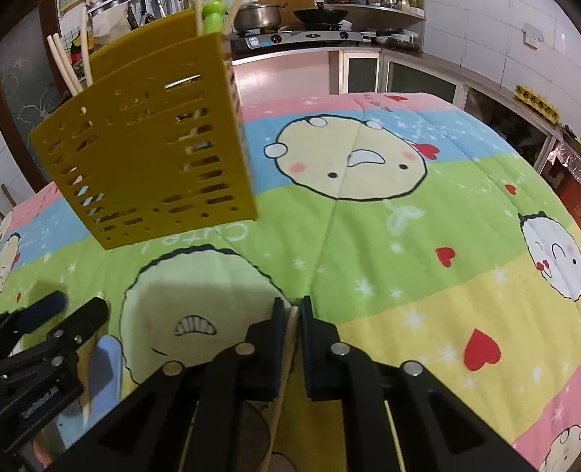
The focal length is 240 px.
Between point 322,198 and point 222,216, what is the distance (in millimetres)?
75

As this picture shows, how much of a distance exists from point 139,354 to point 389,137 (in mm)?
285

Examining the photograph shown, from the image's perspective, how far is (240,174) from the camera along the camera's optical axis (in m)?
0.146

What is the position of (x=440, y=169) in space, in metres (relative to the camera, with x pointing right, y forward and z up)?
(0.139, 0.181, 0.062)

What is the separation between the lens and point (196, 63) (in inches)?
3.52

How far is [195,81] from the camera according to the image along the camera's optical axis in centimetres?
9.7

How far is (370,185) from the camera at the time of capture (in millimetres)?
175

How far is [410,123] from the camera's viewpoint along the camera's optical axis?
238 millimetres

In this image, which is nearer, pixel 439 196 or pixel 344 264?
pixel 344 264

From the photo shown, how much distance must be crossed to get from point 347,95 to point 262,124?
0.491ft

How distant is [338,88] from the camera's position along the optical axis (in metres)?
1.112

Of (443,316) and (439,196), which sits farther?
(439,196)

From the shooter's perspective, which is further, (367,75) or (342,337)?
(367,75)

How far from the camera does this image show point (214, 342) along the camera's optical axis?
11.5cm

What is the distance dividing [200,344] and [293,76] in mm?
1224

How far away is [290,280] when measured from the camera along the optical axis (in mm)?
137

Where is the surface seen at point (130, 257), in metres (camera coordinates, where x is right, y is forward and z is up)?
(-0.128, 0.158, -0.016)

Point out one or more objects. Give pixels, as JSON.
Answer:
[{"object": "green-handled utensil", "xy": [212, 12]}, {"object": "wooden chopstick", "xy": [285, 358]}, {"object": "pot", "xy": [257, 14]}]
